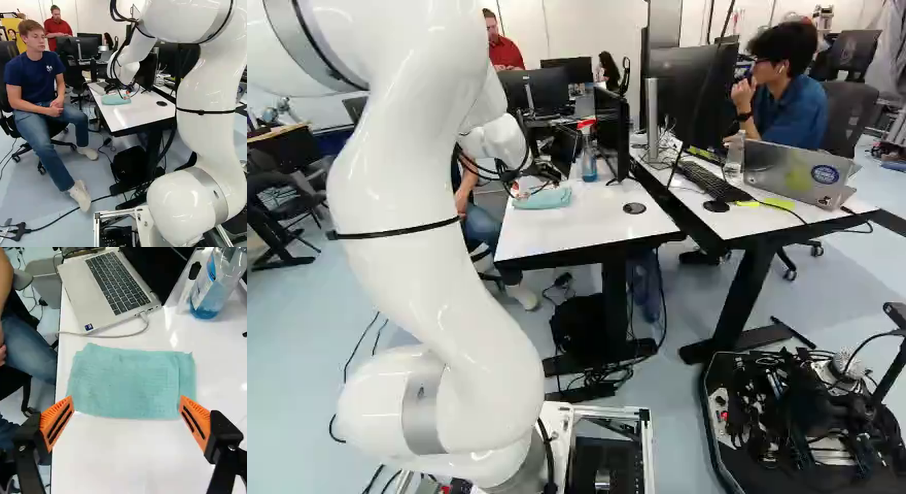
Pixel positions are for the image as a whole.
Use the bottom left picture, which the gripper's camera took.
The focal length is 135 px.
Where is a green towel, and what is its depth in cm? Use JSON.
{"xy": [127, 383], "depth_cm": 26.1}
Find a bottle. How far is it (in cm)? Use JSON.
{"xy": [207, 298], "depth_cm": 28.8}
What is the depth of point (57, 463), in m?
0.224
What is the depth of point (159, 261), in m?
0.331
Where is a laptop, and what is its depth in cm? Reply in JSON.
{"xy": [82, 302], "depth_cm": 36.5}
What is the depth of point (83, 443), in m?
0.234
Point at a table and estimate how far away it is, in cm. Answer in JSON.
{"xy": [108, 454], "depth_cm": 22.6}
